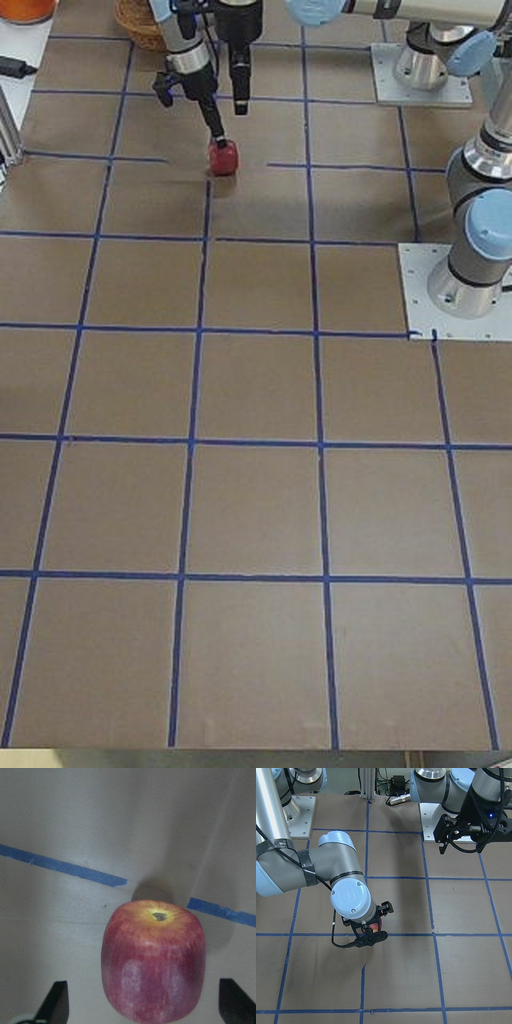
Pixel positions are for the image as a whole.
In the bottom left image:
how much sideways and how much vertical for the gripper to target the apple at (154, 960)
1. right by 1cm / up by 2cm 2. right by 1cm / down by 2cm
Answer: 1
